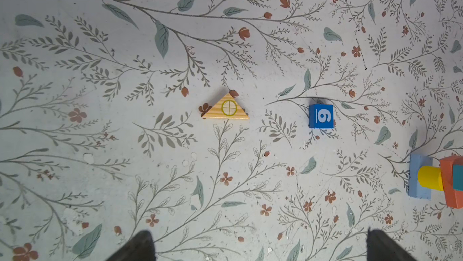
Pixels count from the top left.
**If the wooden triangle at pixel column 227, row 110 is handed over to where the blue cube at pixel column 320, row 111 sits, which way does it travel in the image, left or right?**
right

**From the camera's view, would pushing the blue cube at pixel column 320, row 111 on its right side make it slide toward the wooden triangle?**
yes

